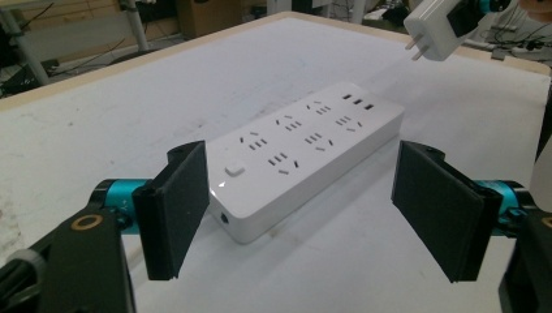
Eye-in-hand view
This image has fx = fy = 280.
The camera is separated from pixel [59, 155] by twenty-eight centimetres.
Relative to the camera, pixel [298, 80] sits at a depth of forty-one centimetres.
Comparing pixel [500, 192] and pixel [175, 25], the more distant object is pixel [175, 25].
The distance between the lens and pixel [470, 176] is twenty-six centimetres.
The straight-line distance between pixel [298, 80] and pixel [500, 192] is thirty-five centimetres.
